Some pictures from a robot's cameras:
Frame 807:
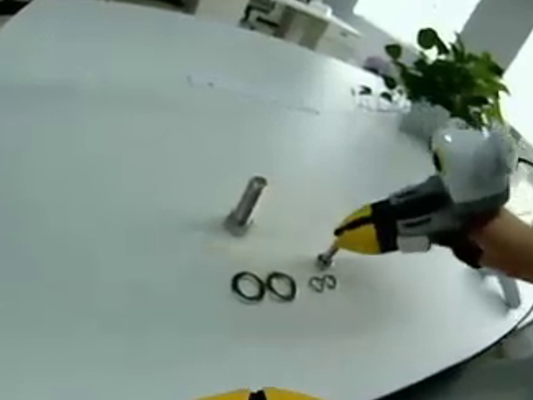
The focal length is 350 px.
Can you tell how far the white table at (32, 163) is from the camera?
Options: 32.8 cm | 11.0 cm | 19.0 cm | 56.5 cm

32.8 cm

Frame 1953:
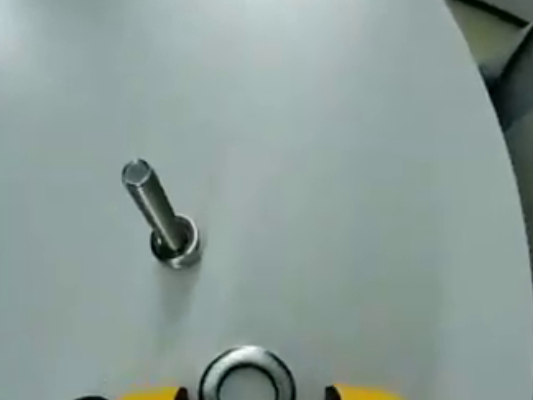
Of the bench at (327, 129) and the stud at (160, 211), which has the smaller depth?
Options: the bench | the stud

the stud

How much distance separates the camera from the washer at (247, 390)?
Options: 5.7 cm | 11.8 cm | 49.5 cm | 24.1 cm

11.8 cm

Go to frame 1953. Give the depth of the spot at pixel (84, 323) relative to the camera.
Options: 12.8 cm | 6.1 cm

12.8 cm

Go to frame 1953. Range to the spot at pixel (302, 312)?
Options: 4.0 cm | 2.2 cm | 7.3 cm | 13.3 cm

13.3 cm

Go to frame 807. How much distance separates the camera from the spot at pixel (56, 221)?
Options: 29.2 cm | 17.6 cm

29.2 cm

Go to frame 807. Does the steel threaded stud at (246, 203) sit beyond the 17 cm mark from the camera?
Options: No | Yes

Yes

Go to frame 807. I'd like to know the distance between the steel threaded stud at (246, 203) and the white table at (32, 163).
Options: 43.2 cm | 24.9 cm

24.9 cm

